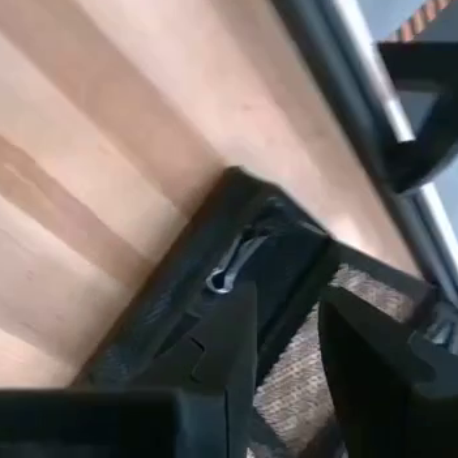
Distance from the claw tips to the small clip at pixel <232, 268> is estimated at 9.9 centimetres.
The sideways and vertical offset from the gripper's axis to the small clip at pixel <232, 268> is 2.0 centimetres left and 3.6 centimetres down.
